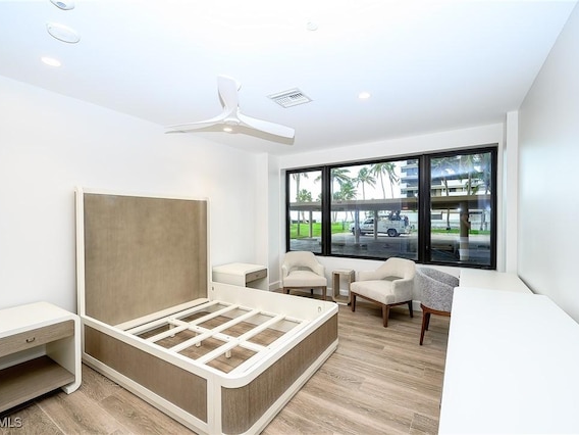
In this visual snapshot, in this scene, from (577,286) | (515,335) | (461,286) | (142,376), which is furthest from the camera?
(461,286)

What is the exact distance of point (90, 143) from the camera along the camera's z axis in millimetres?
2914

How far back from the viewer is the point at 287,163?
5.43 m

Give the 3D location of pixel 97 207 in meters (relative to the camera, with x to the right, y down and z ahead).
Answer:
(-1.97, -0.10, 2.85)

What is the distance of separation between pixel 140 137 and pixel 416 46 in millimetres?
3011

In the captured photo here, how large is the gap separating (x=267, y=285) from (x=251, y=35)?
3684mm

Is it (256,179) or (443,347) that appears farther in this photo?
(256,179)

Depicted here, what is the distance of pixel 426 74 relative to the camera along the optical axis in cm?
237

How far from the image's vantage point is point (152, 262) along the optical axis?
132 inches

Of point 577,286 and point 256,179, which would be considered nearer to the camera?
point 577,286

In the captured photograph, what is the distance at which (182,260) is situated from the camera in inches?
147

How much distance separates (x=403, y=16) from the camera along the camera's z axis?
5.56ft

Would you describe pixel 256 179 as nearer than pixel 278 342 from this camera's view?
No

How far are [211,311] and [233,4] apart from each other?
3.43 m

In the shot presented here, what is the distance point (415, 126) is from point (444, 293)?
2072mm

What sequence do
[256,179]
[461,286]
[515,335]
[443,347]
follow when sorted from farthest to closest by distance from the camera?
[256,179]
[443,347]
[461,286]
[515,335]

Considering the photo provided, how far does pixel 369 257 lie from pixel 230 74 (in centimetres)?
360

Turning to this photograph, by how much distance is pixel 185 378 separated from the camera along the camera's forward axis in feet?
6.14

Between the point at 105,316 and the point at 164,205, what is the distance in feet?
4.48

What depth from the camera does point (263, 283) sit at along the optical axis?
4.67 m

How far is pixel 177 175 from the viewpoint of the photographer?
12.6 feet

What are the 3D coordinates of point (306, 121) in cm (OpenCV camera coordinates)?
(19, -115, 345)

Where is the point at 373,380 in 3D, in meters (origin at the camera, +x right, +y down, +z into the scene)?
(0.71, 1.39, 2.48)
